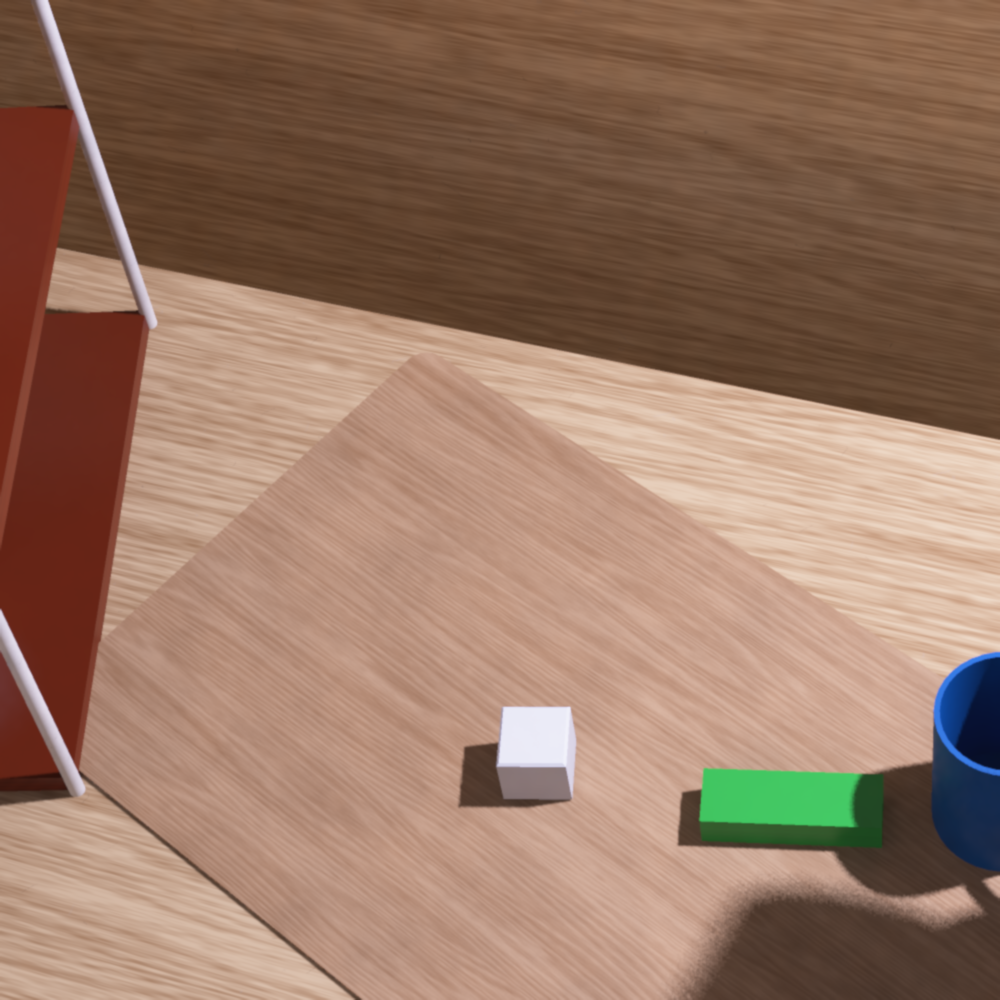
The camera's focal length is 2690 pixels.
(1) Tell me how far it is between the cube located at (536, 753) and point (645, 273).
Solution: 0.50 m
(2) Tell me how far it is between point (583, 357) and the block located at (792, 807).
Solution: 0.36 m
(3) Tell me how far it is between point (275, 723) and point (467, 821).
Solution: 0.13 m
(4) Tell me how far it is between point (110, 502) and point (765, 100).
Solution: 0.47 m
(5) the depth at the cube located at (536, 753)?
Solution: 1.45 m
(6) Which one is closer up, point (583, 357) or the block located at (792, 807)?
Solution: The block located at (792, 807)
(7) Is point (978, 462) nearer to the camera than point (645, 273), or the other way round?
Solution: Point (978, 462)
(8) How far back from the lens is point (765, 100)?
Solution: 1.67 m
